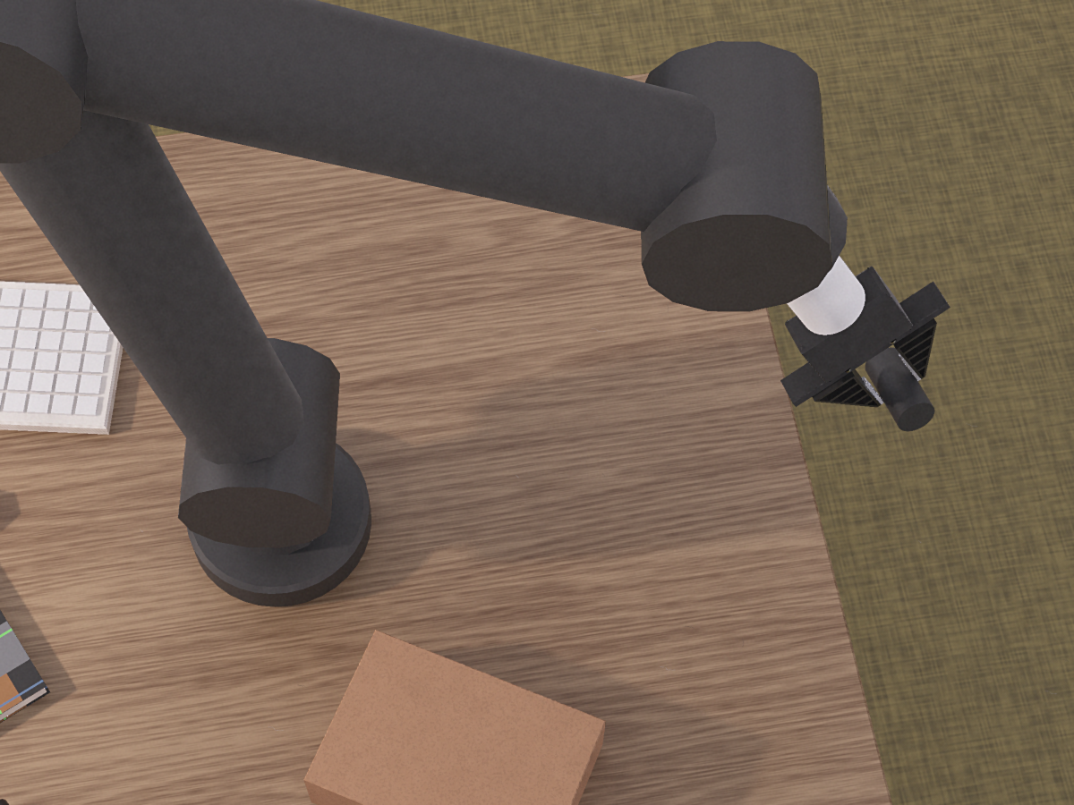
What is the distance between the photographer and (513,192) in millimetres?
1045

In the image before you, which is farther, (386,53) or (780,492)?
(780,492)

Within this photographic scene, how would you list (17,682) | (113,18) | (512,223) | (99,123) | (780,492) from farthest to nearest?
(512,223) → (780,492) → (17,682) → (99,123) → (113,18)

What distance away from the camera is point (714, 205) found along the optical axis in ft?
3.435

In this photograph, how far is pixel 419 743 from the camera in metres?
1.373

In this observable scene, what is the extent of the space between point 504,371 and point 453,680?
29.0cm

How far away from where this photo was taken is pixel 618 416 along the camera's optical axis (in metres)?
1.559

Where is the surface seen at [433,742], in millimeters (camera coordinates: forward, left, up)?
(1373, 73, -240)

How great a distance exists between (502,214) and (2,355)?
426mm

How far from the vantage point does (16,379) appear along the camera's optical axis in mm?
1549

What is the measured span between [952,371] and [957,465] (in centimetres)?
13.0

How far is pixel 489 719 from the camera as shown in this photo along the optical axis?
4.532ft

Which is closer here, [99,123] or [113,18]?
[113,18]

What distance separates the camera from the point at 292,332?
1591 mm

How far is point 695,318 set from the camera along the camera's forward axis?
1600mm

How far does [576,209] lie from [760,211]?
0.329 ft

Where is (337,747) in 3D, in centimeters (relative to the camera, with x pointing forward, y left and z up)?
(137.1, 14.0, -24.3)
